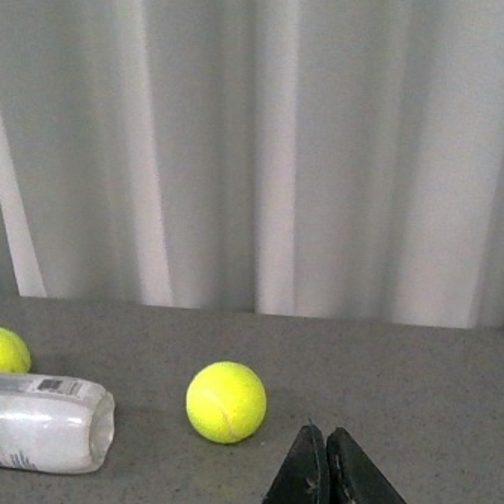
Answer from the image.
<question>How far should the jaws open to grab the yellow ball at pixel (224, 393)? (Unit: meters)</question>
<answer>0.066 m</answer>
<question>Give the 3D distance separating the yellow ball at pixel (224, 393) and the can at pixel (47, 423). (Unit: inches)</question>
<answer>5.5 in</answer>
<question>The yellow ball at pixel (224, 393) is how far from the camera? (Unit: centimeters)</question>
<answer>49.3 cm</answer>
